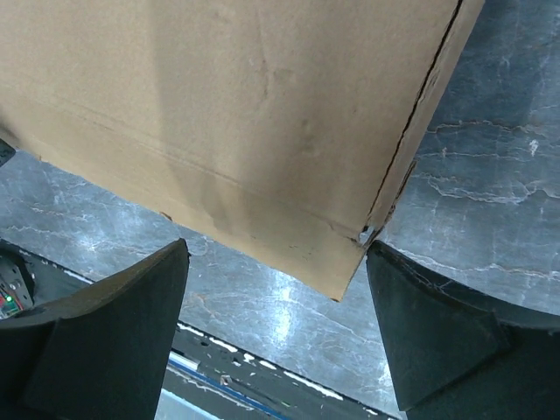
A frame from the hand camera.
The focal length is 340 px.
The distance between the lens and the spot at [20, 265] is 14.5 in.
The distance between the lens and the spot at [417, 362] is 3.8 in.
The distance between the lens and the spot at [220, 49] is 4.0 in.
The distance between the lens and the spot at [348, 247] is 5.0 in.
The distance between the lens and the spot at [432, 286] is 3.7 in.
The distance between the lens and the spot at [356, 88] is 3.6 in.
